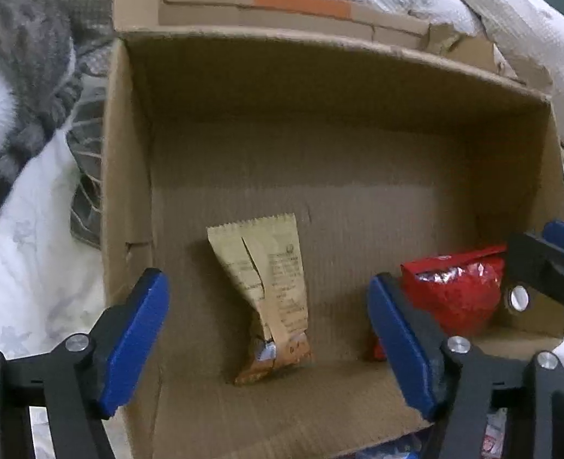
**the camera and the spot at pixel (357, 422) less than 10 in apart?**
Yes.

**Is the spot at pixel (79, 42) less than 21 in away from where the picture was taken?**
Yes.

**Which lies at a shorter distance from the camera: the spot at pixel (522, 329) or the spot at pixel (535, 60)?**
The spot at pixel (522, 329).

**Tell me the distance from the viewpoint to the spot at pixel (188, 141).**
8.2 in.

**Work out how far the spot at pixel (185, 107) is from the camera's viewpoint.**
7.3 in.

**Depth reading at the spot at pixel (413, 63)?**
5.6 in.

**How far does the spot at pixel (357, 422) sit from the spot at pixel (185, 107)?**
7.9 in.

